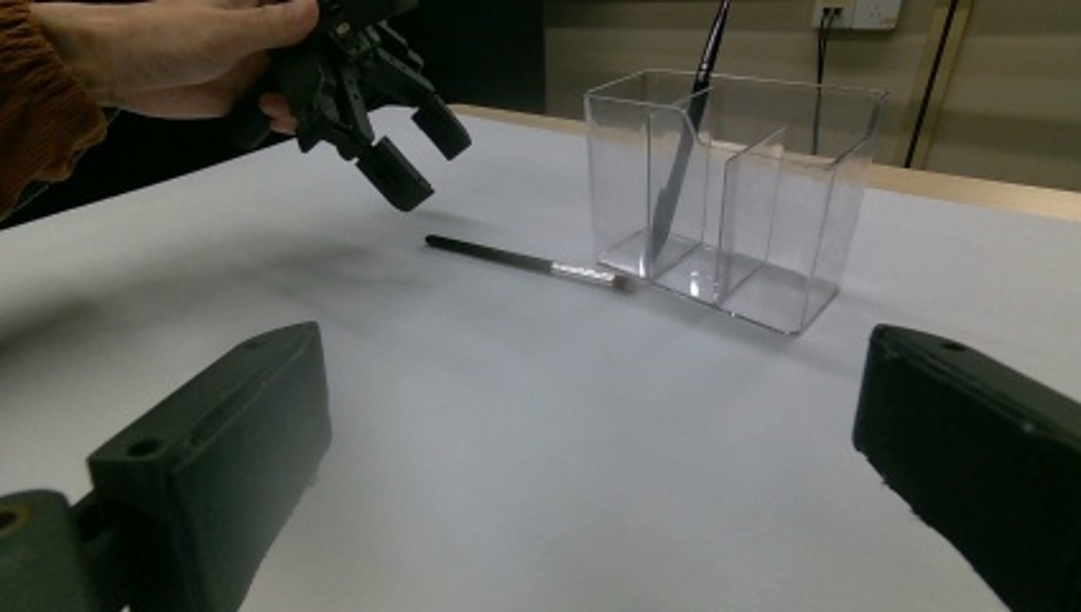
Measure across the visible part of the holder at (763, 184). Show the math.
Actual span ~ 11.8 cm
Opposite edges: (716, 308), (738, 77)
Span in the image = sqrt((738 - 716)**2 + (308 - 77)**2) = 232 px
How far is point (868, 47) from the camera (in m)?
1.258
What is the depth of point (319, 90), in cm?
28.6
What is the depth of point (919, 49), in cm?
121.0
